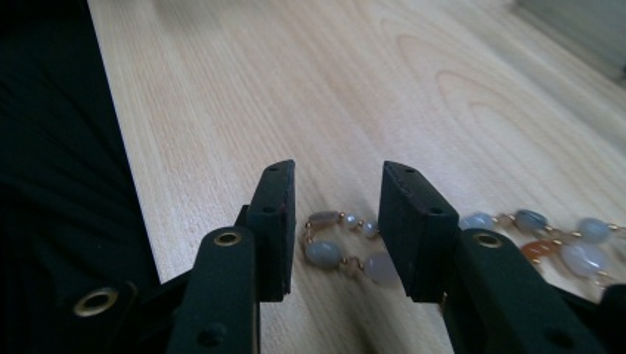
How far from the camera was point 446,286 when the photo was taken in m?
0.070

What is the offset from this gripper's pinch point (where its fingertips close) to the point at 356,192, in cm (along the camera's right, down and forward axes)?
(0.7, -0.1, 0.5)

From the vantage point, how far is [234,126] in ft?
0.457

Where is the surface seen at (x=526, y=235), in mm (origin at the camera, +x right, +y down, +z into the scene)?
(70, 19, 104)

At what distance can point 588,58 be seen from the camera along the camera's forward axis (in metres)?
0.138

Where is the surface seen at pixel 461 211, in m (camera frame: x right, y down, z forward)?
(0.051, 0.012, 0.110)

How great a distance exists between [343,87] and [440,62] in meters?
0.046

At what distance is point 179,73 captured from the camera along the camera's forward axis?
0.160 m

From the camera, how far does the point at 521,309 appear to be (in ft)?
0.161

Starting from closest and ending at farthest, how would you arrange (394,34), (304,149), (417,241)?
(417,241), (304,149), (394,34)

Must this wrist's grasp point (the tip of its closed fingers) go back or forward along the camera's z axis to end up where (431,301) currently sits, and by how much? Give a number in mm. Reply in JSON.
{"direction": "back", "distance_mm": 39}

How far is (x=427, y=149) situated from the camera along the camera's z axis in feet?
0.407

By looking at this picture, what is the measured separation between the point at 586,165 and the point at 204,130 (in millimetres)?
148

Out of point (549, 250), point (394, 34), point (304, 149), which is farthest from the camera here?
point (394, 34)

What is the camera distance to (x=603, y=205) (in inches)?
4.19

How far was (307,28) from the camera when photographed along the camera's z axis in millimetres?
167

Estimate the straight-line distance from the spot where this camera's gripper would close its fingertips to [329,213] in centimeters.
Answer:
0.7

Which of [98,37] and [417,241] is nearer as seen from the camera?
[417,241]

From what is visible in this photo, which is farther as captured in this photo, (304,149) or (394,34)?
(394,34)

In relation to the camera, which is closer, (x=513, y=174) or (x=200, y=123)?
(x=513, y=174)

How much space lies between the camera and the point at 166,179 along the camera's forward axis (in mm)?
129

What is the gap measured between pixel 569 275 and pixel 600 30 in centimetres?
11.5

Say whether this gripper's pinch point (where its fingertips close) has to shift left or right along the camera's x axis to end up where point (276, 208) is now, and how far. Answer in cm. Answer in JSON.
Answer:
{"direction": "left", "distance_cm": 1.7}

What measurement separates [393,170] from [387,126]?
0.155ft

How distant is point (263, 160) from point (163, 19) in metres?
0.120

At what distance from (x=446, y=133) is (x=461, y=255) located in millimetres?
74

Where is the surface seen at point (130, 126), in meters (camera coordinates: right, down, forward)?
(-0.083, -0.023, 0.145)
